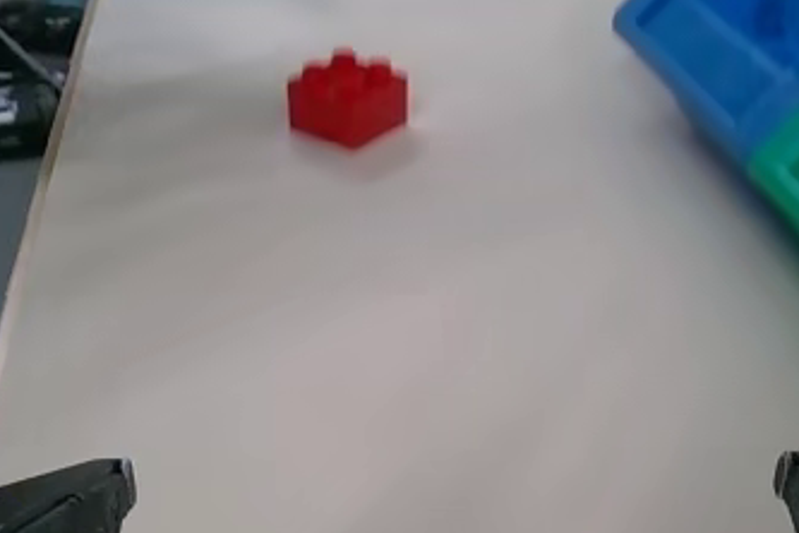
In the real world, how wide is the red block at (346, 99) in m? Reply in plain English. Something like 0.043 m.
